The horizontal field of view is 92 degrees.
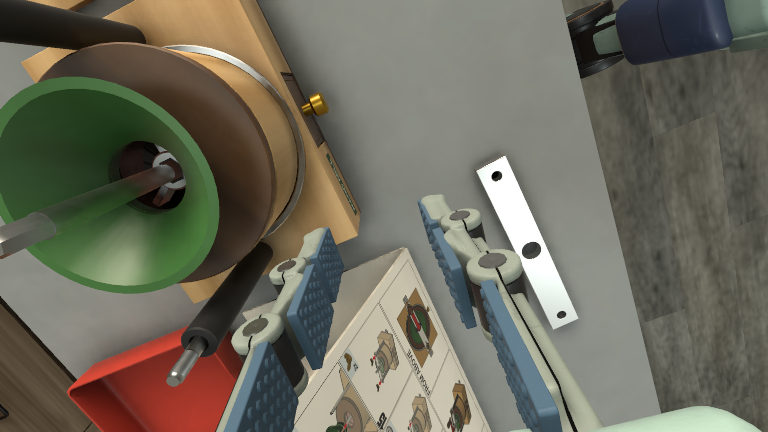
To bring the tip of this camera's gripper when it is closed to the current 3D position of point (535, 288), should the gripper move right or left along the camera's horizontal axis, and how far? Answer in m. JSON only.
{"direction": "right", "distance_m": 0.160}

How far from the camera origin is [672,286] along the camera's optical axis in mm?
1328

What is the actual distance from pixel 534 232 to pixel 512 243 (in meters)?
0.024

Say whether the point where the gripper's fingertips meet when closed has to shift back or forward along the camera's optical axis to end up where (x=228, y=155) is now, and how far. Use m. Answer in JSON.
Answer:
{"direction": "forward", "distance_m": 0.044}

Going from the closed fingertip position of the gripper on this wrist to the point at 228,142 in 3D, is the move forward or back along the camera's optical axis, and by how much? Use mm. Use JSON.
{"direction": "forward", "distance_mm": 42}

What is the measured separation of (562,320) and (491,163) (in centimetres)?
19.7

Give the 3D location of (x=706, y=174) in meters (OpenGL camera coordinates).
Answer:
(1.037, 0.133, -1.189)

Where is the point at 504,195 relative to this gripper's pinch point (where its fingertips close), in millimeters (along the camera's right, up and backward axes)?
(117, 36, -183)

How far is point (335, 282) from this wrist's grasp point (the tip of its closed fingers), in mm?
25

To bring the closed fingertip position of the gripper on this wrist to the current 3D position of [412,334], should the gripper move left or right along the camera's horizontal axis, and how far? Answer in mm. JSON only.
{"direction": "right", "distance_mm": 29}

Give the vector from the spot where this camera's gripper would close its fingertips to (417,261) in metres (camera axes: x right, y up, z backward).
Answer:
(0.037, -0.031, -0.216)

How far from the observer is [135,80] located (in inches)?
7.85

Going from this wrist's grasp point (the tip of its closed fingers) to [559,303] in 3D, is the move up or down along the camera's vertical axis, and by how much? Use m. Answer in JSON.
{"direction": "down", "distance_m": 0.077}

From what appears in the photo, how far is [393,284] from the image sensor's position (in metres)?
0.345

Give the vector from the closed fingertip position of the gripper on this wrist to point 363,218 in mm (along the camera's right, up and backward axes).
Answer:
(-19, 14, -199)

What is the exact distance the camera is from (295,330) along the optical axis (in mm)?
121

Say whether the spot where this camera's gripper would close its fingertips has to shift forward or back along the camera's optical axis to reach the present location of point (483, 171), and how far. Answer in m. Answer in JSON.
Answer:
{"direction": "forward", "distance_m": 0.175}

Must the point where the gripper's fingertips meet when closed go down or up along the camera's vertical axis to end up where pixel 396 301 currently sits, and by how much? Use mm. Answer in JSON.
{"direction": "down", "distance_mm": 63}

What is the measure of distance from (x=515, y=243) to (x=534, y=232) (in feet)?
0.069

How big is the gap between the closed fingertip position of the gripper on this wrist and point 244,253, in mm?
109
